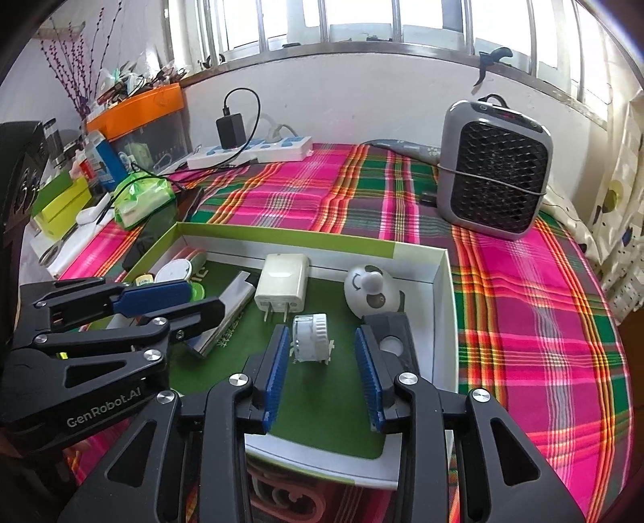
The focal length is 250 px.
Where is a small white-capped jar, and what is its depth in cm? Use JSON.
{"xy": [309, 337], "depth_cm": 12.9}
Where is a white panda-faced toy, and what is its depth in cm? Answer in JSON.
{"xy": [372, 292], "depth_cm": 15.1}
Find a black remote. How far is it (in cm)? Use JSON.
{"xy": [391, 334], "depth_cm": 12.7}
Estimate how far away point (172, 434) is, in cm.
5.0
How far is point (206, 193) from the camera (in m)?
0.329
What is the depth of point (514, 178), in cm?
16.2
